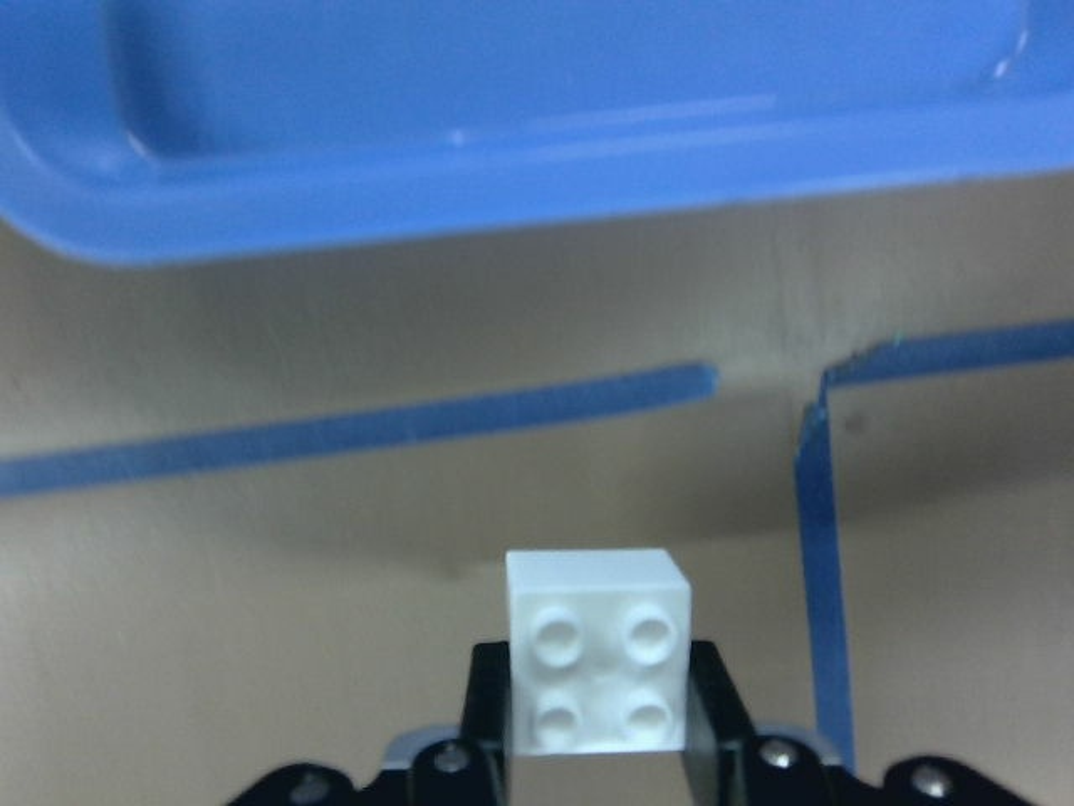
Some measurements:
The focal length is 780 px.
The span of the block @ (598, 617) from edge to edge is 32 millimeters.
